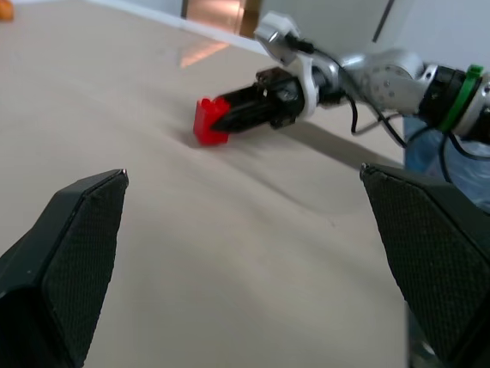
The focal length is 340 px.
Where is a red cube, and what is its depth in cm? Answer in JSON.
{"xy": [211, 119], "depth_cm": 34.7}
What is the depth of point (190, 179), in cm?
31.6
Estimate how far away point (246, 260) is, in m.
0.249
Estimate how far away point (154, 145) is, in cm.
35.1
